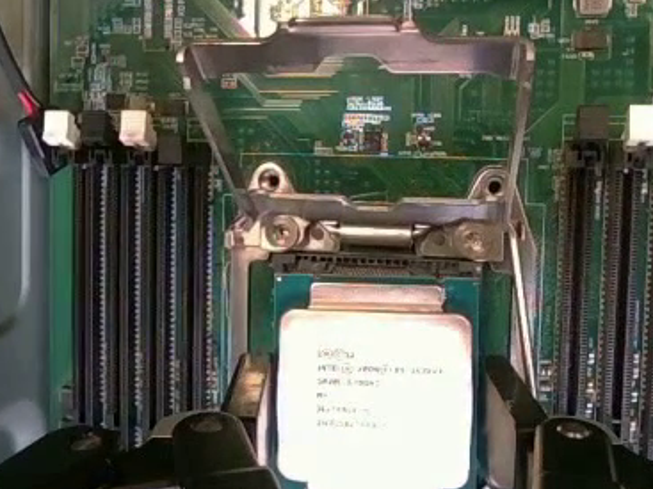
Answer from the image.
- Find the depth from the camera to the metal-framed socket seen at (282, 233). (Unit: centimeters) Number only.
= 17.5
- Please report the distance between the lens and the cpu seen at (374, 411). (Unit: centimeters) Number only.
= 14.2
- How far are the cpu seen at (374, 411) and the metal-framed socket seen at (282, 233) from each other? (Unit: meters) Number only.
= 0.053
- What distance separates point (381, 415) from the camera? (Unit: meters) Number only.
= 0.141
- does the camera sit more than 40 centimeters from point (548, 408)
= no
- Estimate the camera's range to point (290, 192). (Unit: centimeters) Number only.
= 16.7
